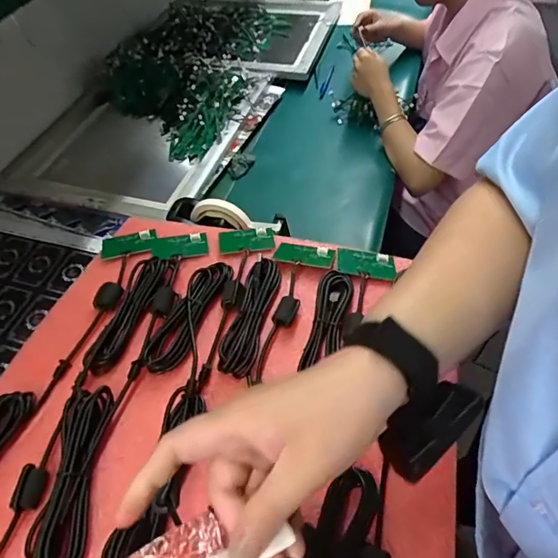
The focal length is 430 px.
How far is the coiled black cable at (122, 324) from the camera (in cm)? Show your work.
Edges: (164, 259), (92, 374)
Actual size ≈ 14.8 cm
Size in pixels = sqrt((164 - 92)^2 + (374 - 259)^2) = 136 px
Depth = focal length * actual size / size in pixels = 430 * 14.8 / 136 = 46.8 cm
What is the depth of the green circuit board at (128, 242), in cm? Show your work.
Edges: (100, 250), (157, 238)
Actual size ≈ 7.4 cm
Size in pixels = sqrt((157 - 100)^2 + (250 - 238)^2) = 58 px
Depth = focal length * actual size / size in pixels = 430 * 7.4 / 58 = 54.9 cm
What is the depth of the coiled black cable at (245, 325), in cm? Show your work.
Edges: (274, 260), (228, 373)
Actual size ≈ 12.9 cm
Size in pixels = sqrt((274 - 228)^2 + (373 - 260)^2) = 122 px
Depth = focal length * actual size / size in pixels = 430 * 12.9 / 122 = 45.5 cm
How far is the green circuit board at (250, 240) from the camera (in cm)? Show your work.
Edges: (218, 243), (274, 238)
Actual size ≈ 7.2 cm
Size in pixels = sqrt((274 - 218)^2 + (243 - 238)^2) = 56 px
Depth = focal length * actual size / size in pixels = 430 * 7.2 / 56 = 55.3 cm
